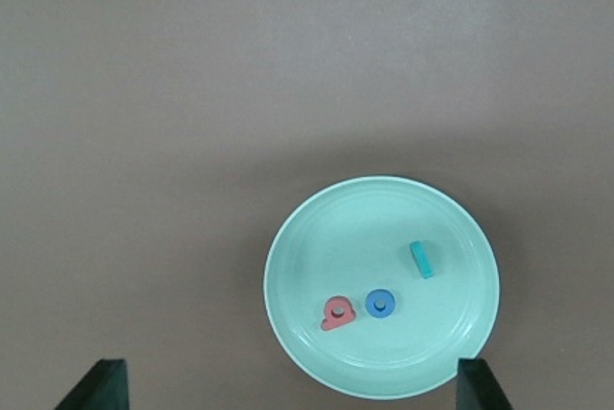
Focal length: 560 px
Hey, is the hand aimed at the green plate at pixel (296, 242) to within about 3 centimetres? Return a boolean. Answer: false
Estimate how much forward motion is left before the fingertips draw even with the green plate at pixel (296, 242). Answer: Only counting the approach direction, the green plate at pixel (296, 242) is forward of the fingertip plane by 318 millimetres.
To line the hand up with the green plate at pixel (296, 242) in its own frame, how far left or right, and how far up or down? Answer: Aligning the claw with the green plate at pixel (296, 242) in the end effector's frame takes 19 millimetres left and 37 millimetres down.
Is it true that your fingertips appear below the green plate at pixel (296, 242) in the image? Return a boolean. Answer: True.
